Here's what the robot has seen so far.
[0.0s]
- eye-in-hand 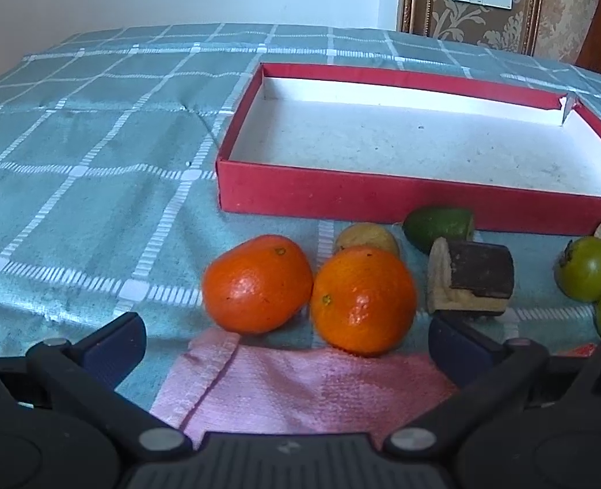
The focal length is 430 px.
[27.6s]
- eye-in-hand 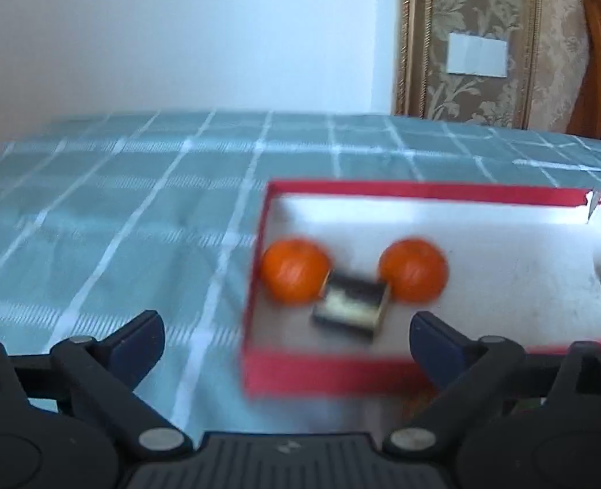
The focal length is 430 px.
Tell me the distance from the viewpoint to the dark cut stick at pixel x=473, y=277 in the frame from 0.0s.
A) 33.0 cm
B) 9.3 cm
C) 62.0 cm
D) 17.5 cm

D)

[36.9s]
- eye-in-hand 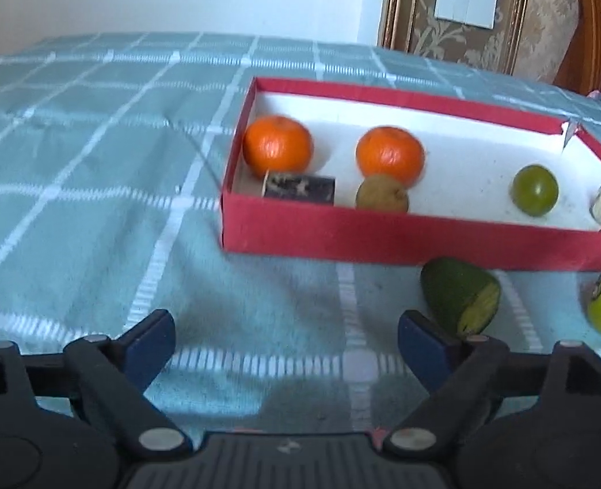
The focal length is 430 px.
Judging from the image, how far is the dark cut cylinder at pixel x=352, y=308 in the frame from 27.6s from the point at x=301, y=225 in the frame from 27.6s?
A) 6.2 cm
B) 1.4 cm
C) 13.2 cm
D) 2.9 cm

C)

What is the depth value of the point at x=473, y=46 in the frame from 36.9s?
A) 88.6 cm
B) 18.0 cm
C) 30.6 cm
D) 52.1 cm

A)

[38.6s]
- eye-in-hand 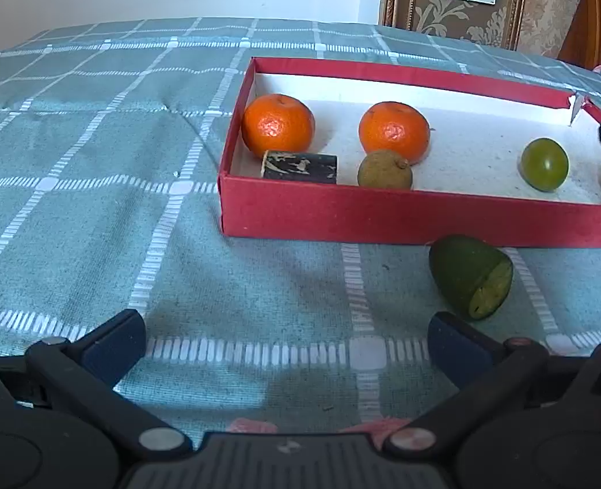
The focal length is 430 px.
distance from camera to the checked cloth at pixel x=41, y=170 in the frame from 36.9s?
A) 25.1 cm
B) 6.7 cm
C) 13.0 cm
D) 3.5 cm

A)

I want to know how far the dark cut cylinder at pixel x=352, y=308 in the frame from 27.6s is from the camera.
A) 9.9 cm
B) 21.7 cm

B)

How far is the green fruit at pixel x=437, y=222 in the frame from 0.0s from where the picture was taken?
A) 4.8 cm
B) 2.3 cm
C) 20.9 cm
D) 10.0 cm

C)

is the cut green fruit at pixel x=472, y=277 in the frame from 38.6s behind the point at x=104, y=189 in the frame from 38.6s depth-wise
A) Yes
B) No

B)

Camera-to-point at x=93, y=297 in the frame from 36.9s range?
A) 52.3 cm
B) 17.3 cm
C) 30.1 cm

B)

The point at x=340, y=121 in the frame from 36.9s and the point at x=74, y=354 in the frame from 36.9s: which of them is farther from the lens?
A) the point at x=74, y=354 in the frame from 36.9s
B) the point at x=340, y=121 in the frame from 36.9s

B)

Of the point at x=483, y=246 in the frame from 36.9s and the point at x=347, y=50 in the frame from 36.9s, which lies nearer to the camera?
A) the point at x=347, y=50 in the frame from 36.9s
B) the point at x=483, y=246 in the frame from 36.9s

B)

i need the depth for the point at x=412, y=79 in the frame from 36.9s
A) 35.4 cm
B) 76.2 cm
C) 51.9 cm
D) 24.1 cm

C)

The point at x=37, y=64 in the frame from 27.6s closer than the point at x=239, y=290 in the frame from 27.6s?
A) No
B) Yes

A)

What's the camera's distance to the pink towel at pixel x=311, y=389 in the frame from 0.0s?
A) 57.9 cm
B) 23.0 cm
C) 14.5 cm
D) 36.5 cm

C)

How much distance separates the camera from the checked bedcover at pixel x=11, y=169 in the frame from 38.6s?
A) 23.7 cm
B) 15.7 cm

A)

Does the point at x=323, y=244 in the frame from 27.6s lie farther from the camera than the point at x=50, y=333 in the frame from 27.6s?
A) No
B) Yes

B)

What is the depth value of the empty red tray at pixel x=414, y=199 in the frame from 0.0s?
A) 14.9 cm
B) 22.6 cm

B)

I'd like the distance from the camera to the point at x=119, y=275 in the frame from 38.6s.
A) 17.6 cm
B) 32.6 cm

A)

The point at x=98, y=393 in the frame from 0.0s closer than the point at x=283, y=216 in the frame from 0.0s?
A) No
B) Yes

B)

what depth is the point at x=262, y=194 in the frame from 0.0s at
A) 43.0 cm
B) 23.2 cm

B)

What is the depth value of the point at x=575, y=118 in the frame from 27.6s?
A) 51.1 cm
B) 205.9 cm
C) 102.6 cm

C)

